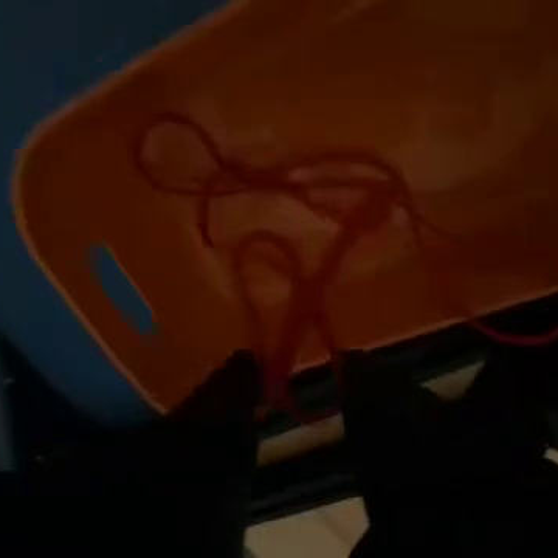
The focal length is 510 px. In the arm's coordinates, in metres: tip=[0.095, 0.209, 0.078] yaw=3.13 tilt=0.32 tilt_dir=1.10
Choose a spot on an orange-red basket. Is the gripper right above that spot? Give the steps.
Orange-red basket: at (406, 169)
Where the gripper would land: (320, 207)
Error right in the picture: about 0.026 m
Error up in the picture: about 0.014 m
Picture right, in the arm's axes = (cos(yaw), sin(yaw)) = (cos(3.13), sin(3.13)) = (-1.000, 0.012)
Picture up, in the arm's axes = (-sin(yaw), cos(yaw)) = (-0.012, -1.000)
Move = error right * picture right + error up * picture up = 0.026 * (-1.000, 0.012) + 0.014 * (-0.012, -1.000) = (-0.026, -0.014) m
Goal = tip + move = (0.095, 0.209) + (-0.026, -0.014) = (0.069, 0.195) m
Length of the move = sqrt((-0.026)^2 + (-0.014)^2) = 0.030 m
Lined up (within 0.02 m)? 0.030 >= 0.02, so no
